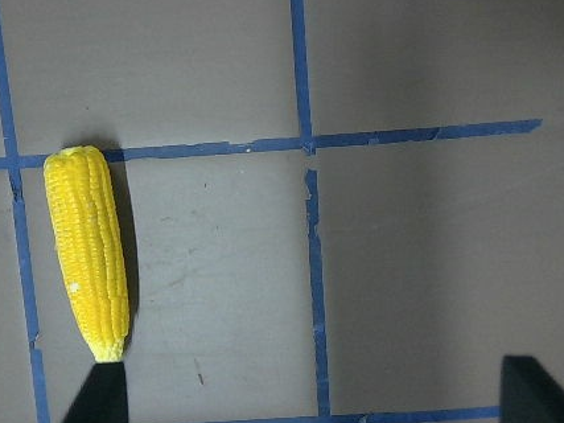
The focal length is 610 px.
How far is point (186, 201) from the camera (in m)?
0.51
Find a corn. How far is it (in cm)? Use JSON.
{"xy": [82, 210], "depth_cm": 46.6}
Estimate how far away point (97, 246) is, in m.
0.47
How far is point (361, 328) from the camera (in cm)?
51.8
